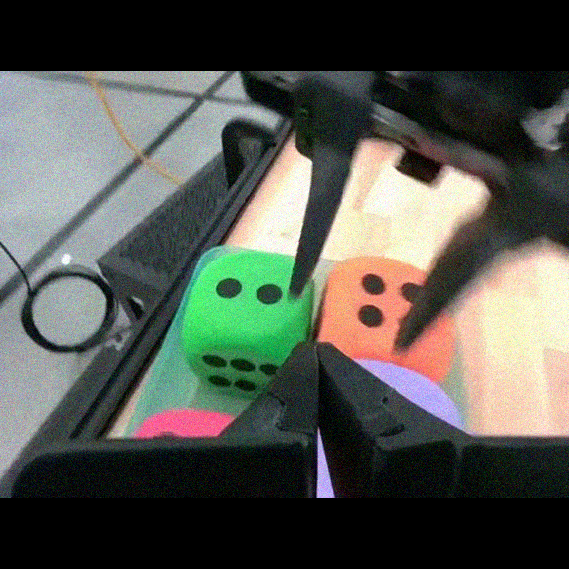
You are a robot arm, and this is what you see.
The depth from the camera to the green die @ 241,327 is 21.5 centimeters.
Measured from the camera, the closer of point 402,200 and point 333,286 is point 333,286.
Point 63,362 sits 123.2 centimeters from the camera.
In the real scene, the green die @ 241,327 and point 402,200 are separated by 27.9 centimeters, point to point.
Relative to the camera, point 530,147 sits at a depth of 12.4 centimeters.
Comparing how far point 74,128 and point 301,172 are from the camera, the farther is point 74,128.
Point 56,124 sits 218.9 centimeters from the camera.
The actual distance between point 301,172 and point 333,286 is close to 25.1 centimeters.
